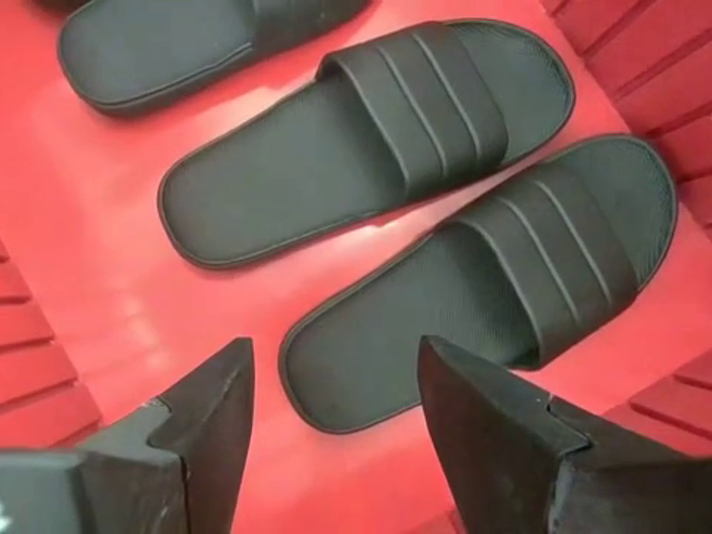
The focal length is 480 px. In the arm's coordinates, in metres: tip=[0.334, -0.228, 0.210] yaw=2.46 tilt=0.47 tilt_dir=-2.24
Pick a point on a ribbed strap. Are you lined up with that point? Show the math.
Ribbed strap: at (411, 71)
Going straight down, the gripper lands at: (313, 334)
Gap right in the image: about 0.052 m
Gap up in the image: about 0.142 m
Image right, in the arm's axes = (cos(yaw), sin(yaw)) = (cos(2.46), sin(2.46)) = (-0.777, 0.630)
Image up, in the arm's axes = (-sin(yaw), cos(yaw)) = (-0.630, -0.777)
Move = gap right * image right + gap up * image up = 0.052 * (-0.777, 0.630) + 0.142 * (-0.630, -0.777) = (-0.130, -0.078) m
Target = tip + move = (0.334, -0.228) + (-0.130, -0.078) = (0.204, -0.306) m
Length of the move = sqrt((-0.130)^2 + (-0.078)^2) = 0.152 m
Lined up (within 0.02 m)? 0.152 >= 0.02, so no
